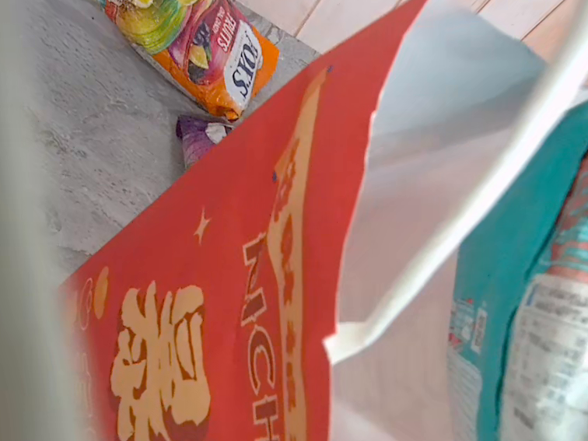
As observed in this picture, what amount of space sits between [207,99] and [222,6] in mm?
84

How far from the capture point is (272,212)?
11.7 cm

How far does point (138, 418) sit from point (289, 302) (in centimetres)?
9.1

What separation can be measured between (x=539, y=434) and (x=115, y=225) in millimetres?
332

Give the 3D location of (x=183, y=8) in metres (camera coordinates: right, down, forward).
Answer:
(-0.085, -0.147, 0.445)

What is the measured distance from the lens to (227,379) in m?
0.12

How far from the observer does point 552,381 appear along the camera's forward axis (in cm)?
10.5

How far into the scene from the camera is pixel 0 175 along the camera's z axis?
0.35 m

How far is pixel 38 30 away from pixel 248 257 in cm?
37.3

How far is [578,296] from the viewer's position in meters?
0.11

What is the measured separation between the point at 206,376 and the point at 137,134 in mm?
328

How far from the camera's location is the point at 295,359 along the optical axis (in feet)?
0.31

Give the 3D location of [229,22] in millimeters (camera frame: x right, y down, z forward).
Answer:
(-54, -150, 484)

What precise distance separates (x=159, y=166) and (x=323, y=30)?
0.863ft

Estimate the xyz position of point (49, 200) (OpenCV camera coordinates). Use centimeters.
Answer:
(-16.3, -0.9, 36.3)

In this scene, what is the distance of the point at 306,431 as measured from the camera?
3.42 inches

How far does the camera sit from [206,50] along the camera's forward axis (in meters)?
0.45

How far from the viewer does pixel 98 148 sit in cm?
40.4
